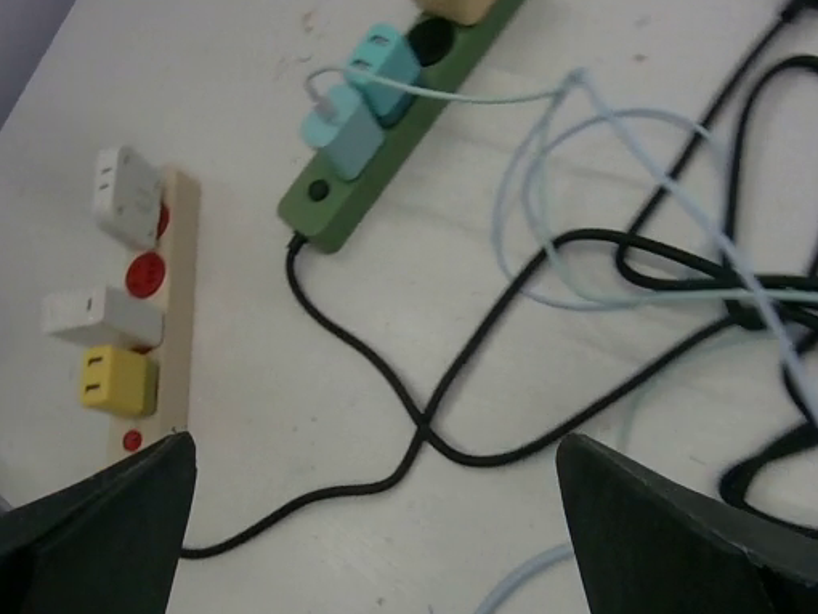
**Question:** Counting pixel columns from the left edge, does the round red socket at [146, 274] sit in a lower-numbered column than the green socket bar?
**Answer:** yes

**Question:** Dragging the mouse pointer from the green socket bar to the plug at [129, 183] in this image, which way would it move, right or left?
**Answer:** left

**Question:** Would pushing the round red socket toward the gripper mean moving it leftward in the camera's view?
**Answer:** no

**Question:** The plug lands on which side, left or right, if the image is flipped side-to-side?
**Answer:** right

